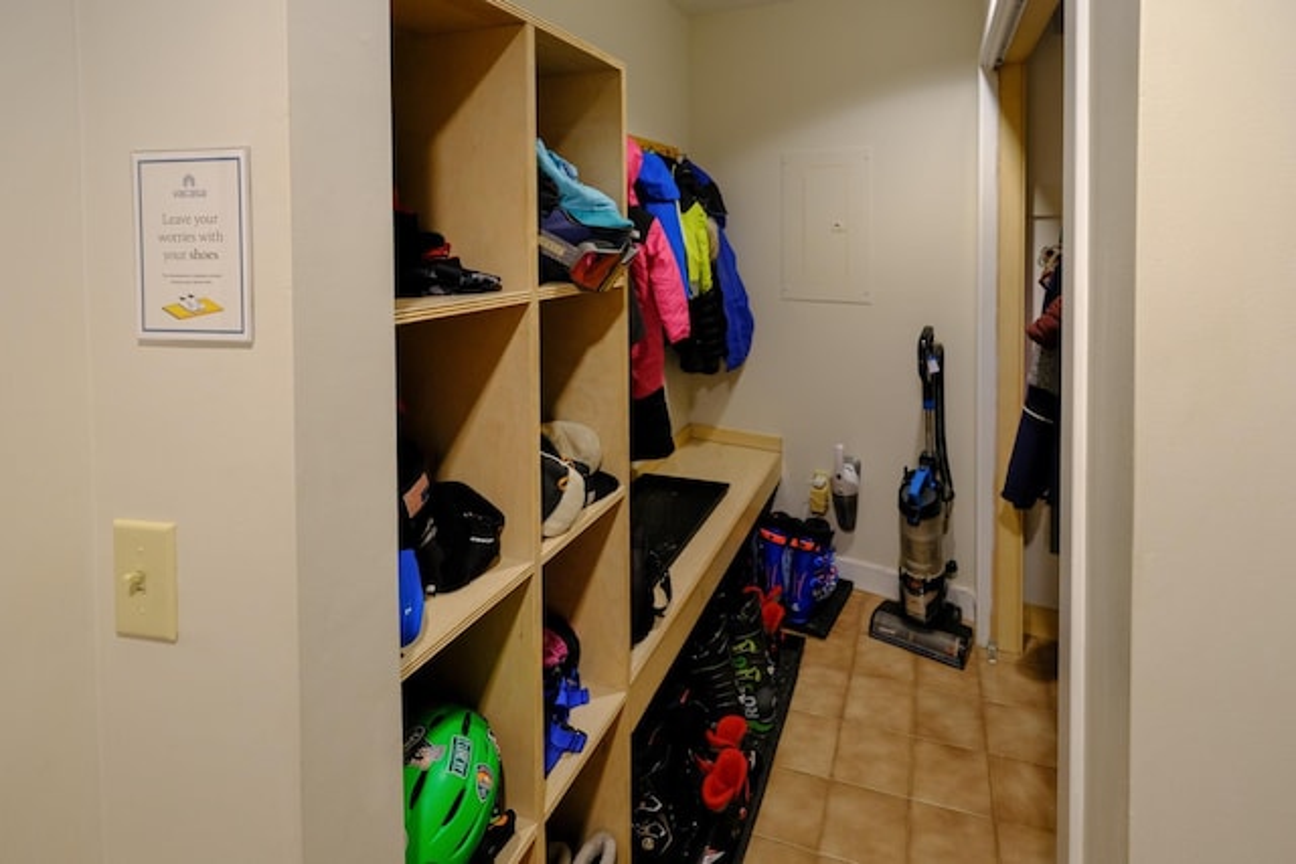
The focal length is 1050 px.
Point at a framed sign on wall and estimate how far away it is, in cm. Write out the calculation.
Location: (193, 245)
Opposite edges: (189, 150), (195, 340)
Apparent size = √((195 - 189)² + (340 - 150)²) = 190 px
Real size ≈ 18.7 cm
Depth = focal length · real size / apparent size = 1050 · 18.7 / 190 = 103.3 cm
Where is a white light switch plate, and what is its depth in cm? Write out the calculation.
Location: (146, 579)
Opposite edges: (138, 521), (150, 638)
Apparent size = √((150 - 138)² + (638 - 521)²) = 118 px
Real size ≈ 12.2 cm
Depth = focal length · real size / apparent size = 1050 · 12.2 / 118 = 108.6 cm
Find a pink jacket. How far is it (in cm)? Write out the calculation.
Location: (653, 294)
Opposite edges: (632, 138), (659, 389)
Apparent size = √((659 - 632)² + (389 - 138)²) = 252 px
Real size ≈ 59.9 cm
Depth = focal length · real size / apparent size = 1050 · 59.9 / 252 = 249.6 cm
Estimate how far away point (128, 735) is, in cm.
111.4
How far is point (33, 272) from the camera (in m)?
1.036
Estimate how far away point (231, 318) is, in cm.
103.6
